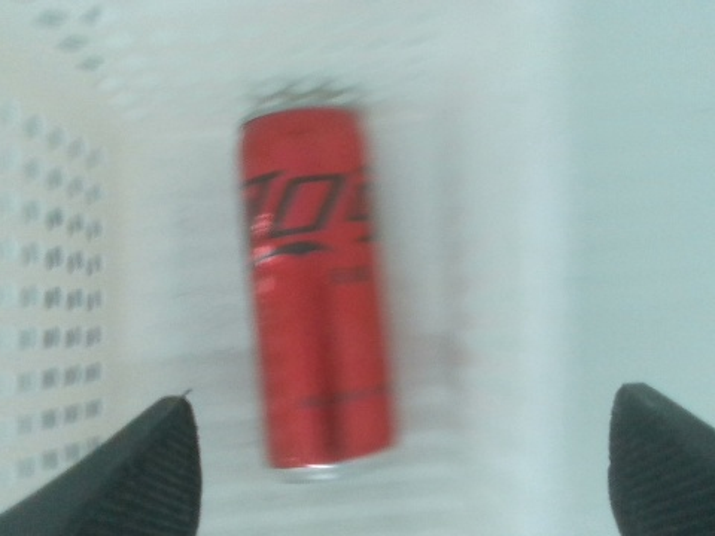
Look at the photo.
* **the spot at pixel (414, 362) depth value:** 312 millimeters.
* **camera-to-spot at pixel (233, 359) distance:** 310 millimeters.
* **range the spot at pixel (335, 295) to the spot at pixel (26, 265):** 110 millimeters.
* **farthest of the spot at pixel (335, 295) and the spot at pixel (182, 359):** The spot at pixel (182, 359).
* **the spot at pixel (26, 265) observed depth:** 247 millimeters.
